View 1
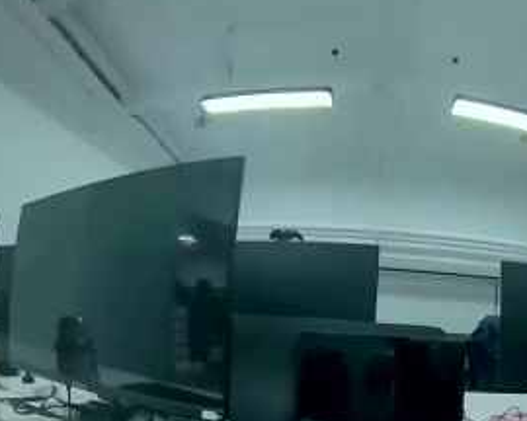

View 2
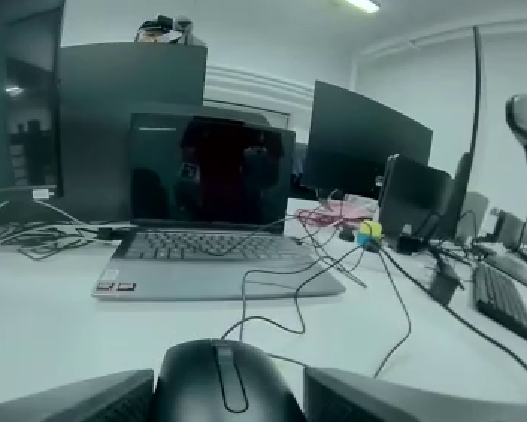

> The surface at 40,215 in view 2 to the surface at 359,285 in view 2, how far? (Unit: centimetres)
61.7 centimeters
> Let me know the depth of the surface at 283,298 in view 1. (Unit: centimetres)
76.6 centimeters
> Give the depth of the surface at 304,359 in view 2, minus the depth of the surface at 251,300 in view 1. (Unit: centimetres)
-62.5 centimeters
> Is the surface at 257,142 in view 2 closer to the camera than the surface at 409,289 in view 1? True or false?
true
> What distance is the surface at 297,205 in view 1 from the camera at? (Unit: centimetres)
377.7 centimeters
